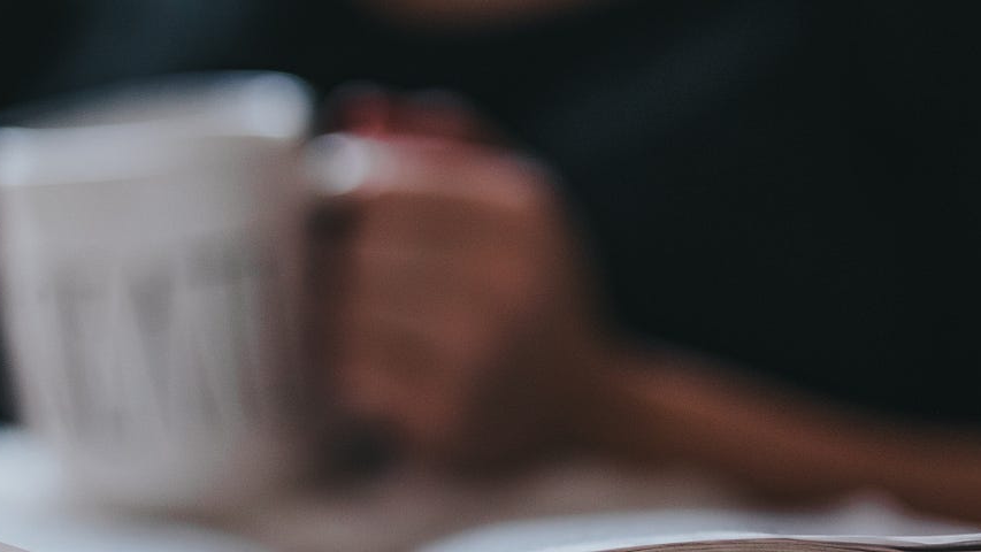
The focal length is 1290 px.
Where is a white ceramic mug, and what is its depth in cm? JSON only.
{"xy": [154, 284], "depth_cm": 31.2}
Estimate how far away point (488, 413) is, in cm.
41.2
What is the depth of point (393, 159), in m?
0.397
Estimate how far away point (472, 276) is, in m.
0.411
